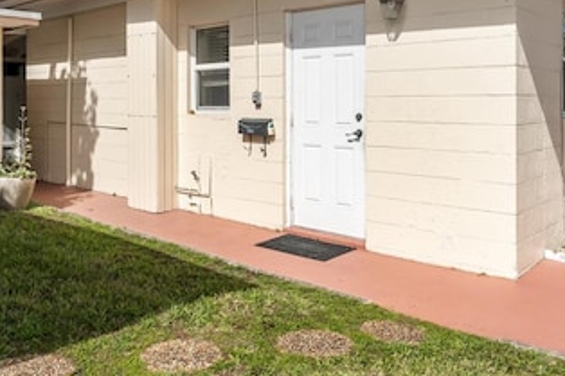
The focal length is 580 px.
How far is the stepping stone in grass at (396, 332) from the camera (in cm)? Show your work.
Opposite edges: (360, 326), (423, 338)
Real span ≈ 36.7 cm
Apparent span = √((423 - 360)² + (338 - 326)²) = 64 px
Distance from the camera = focal length · real span / apparent span = 580 · 36.7 / 64 = 332.6 cm
